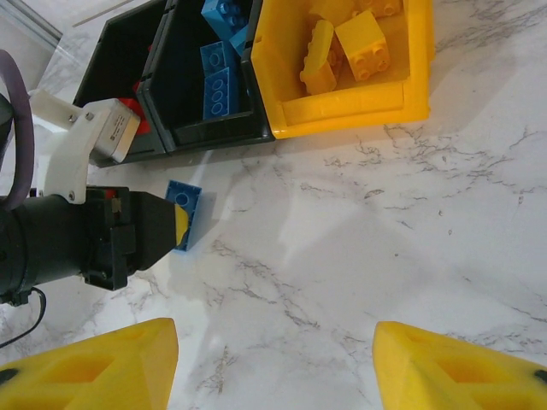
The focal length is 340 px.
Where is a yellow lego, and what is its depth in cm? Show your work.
Pixel: (361, 38)
Edge pixels: (353, 18), (376, 72)
Span in pixels = √((376 − 353)² + (72 − 18)²) = 59 px
Physical span ≈ 4.9 cm
Distance = focal length × physical span ÷ span in pixels = 340 × 4.9 ÷ 59 = 28.2 cm
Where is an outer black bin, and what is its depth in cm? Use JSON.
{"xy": [173, 26], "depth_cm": 33.9}
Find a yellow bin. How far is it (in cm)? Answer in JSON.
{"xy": [394, 94], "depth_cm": 23.0}
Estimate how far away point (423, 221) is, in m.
0.230
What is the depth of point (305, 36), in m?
0.320
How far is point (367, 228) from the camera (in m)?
0.247
